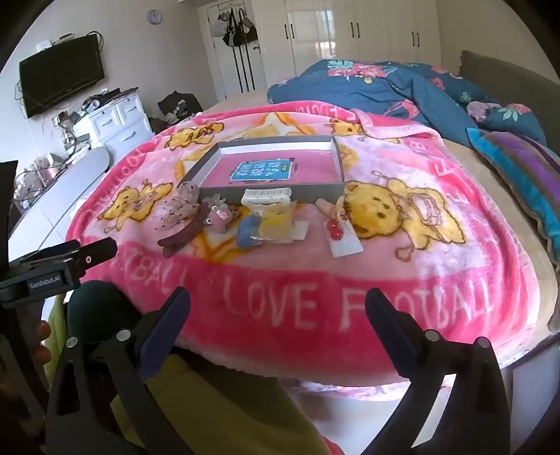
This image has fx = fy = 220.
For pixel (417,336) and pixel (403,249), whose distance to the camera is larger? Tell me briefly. Looks like pixel (403,249).
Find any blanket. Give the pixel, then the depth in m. (403,280), 0.224 metres
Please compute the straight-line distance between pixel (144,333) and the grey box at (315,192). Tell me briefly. approx 0.310 metres
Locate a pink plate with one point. I can't answer that: there isn't a pink plate in the photo.
